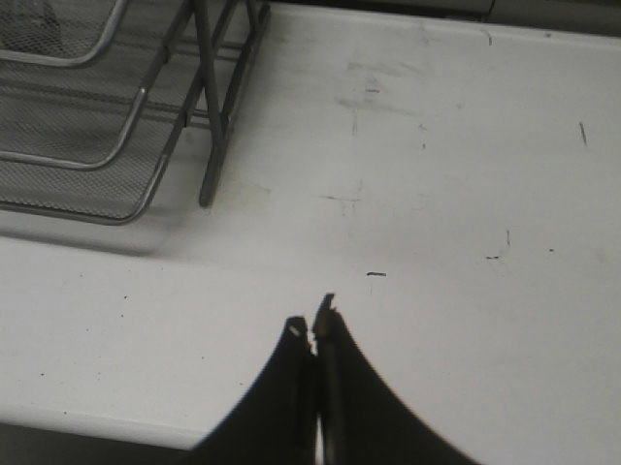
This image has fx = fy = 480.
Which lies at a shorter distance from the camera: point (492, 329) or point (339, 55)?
point (492, 329)
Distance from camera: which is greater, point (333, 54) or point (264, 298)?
point (333, 54)
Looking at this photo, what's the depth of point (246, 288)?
roughly 0.365m
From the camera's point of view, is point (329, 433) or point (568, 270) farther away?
point (568, 270)
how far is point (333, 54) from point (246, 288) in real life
roughly 0.289m
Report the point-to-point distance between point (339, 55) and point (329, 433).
roughly 0.498m
